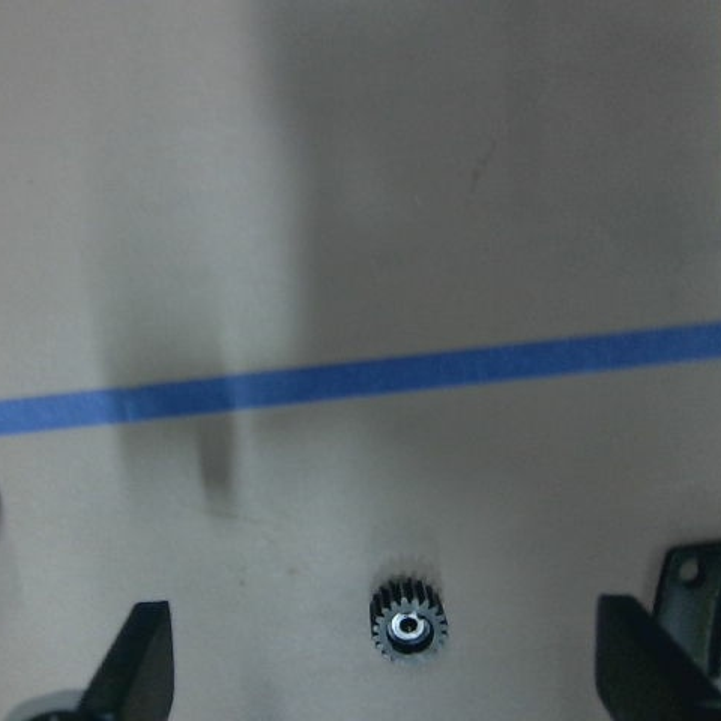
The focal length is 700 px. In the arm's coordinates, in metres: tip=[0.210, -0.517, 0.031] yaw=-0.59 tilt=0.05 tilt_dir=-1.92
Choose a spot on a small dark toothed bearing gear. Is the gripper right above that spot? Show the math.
Small dark toothed bearing gear: at (409, 624)
Where the gripper would land: (368, 541)
Gap right in the picture ≈ 0.011 m
Gap up in the picture ≈ -0.022 m
Picture right, in the arm's axes = (cos(yaw), sin(yaw)) = (cos(-0.59), sin(-0.59)) = (0.831, -0.556)
Picture up, in the arm's axes = (-sin(yaw), cos(yaw)) = (0.556, 0.831)
Move = gap right · picture right + gap up · picture up = 0.011 · (0.831, -0.556) + (-0.022) · (0.556, 0.831) = (-0.003, -0.024) m
Target = tip + move = (0.210, -0.517) + (-0.003, -0.024) = (0.207, -0.541) m
Distance to move = √((-0.003)² + (-0.024)²) = 0.024 m
Lined up (within 0.02 m)? 0.024 ≥ 0.02, so no
